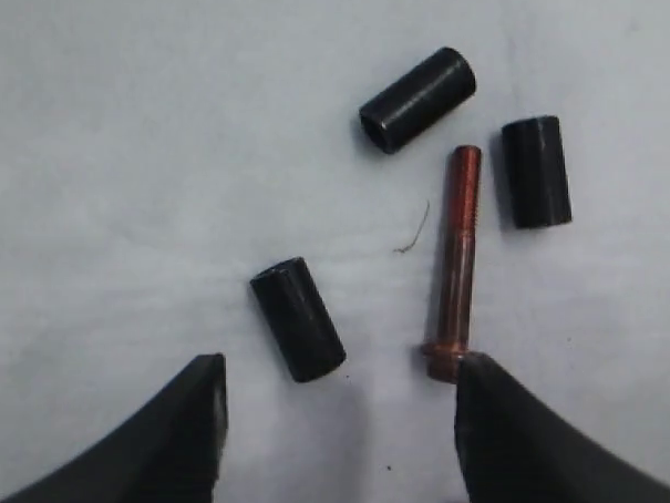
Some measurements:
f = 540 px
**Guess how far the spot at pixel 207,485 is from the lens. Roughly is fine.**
10 cm or so.

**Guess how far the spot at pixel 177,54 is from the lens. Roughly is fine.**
17 cm or so.

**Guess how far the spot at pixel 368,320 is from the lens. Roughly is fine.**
19 cm or so.

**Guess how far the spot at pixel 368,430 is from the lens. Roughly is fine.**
19 cm or so.

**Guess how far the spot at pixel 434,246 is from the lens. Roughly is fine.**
19 cm or so.

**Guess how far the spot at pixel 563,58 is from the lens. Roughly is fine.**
19 cm or so.

